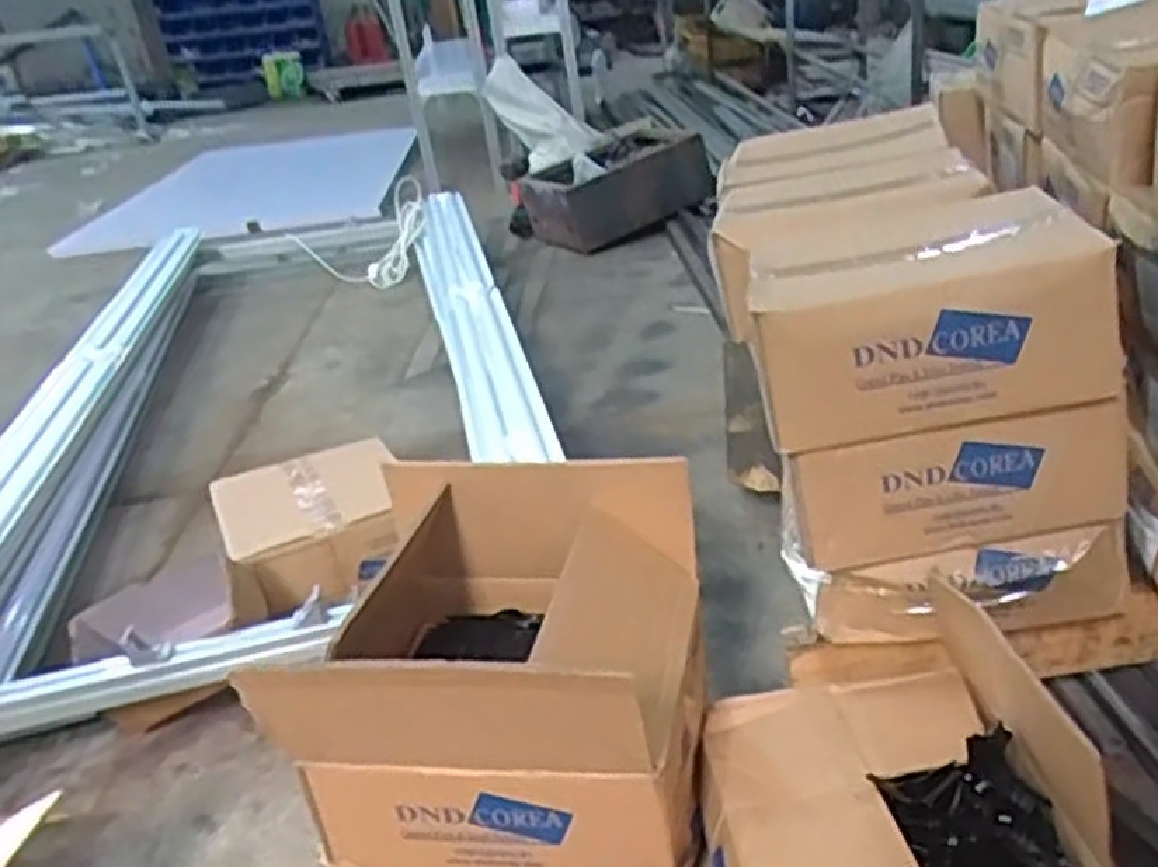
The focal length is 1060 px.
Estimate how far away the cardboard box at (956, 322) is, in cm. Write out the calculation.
Edge pixels: (751, 347), (1116, 284)
Actual span ≈ 35.9 cm
Apparent span = √((1116 - 751)² + (347 - 284)²) = 370 px
Distance = focal length · actual span / apparent span = 1060 · 35.9 / 370 = 102.8 cm
